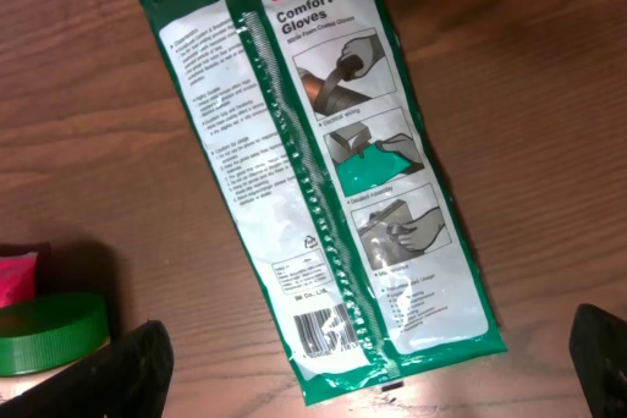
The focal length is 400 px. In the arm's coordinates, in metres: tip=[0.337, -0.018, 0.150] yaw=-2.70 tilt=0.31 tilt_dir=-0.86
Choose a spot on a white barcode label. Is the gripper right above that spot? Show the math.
White barcode label: at (324, 326)
Spot straight below the gripper: (382, 230)
Offset right in the picture ≈ -0.036 m
Offset up in the picture ≈ -0.064 m
Picture right, in the arm's axes = (cos(yaw), sin(yaw)) = (cos(-2.70), sin(-2.70)) = (-0.904, -0.427)
Picture up, in the arm's axes = (-sin(yaw), cos(yaw)) = (0.427, -0.904)
Move = offset right × picture right + offset up × picture up = -0.036 × (-0.904, -0.427) + (-0.064) × (0.427, -0.904) = (0.005, 0.073) m
New position = tip + move = (0.337, -0.018) + (0.005, 0.073) = (0.342, 0.055) m
Length of the move = √(0.005² + 0.073²) = 0.073 m
Lined up (within 0.02 m)? 0.073 ≥ 0.02, so no
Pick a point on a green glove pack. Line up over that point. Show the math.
Green glove pack: at (281, 51)
Spot straight below the gripper: (382, 230)
Offset right in the picture ≈ -0.058 m
Offset up in the picture ≈ 0.103 m
Picture right, in the arm's axes = (cos(yaw), sin(yaw)) = (cos(-2.70), sin(-2.70)) = (-0.904, -0.427)
Picture up, in the arm's axes = (-sin(yaw), cos(yaw)) = (0.427, -0.904)
Move = offset right × picture right + offset up × picture up = -0.058 × (-0.904, -0.427) + 0.103 × (0.427, -0.904) = (0.096, -0.068) m
New position = tip + move = (0.337, -0.018) + (0.096, -0.068) = (0.433, -0.086) m
Length of the move = √(0.096² + (-0.068)²) = 0.118 m
Lined up before moving (within 0.02 m)? 0.118 ≥ 0.02, so no
